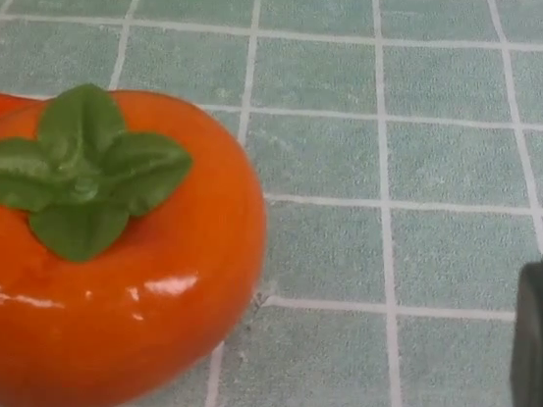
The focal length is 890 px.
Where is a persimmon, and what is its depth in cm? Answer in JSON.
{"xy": [79, 242], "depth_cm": 19.5}
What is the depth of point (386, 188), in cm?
29.1
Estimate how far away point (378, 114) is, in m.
0.316
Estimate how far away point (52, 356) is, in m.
0.190
